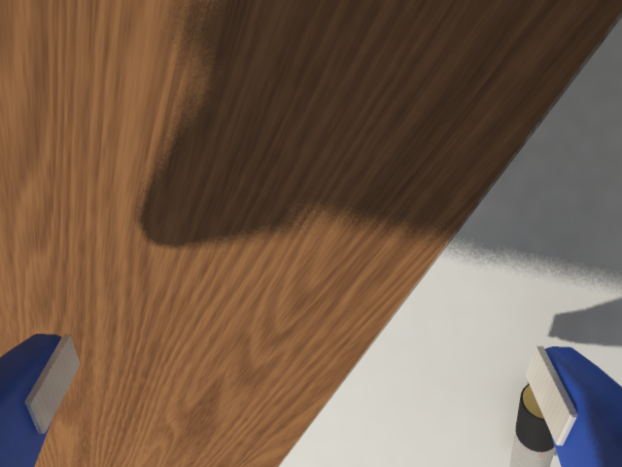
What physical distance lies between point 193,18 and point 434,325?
8.4cm

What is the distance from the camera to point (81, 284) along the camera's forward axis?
0.469 ft

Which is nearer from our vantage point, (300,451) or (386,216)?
(386,216)

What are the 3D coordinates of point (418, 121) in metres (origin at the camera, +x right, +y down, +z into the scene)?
(0.018, -0.018, 0.082)

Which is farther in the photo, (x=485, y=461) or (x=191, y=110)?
(x=485, y=461)

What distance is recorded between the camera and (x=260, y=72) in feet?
0.269

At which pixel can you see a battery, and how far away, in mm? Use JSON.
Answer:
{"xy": [531, 435], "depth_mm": 127}

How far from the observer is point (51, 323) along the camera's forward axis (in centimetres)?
16.5

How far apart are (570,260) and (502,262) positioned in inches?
0.48

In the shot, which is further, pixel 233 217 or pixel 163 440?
pixel 163 440

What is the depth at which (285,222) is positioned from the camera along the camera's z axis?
106 mm

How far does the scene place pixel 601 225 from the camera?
0.289 feet

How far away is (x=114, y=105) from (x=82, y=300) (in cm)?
7.7

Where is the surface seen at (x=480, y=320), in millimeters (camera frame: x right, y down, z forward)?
(39, 20, 114)

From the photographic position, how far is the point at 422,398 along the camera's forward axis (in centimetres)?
14.6

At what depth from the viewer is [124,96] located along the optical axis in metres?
0.092

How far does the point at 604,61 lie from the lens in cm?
6.8
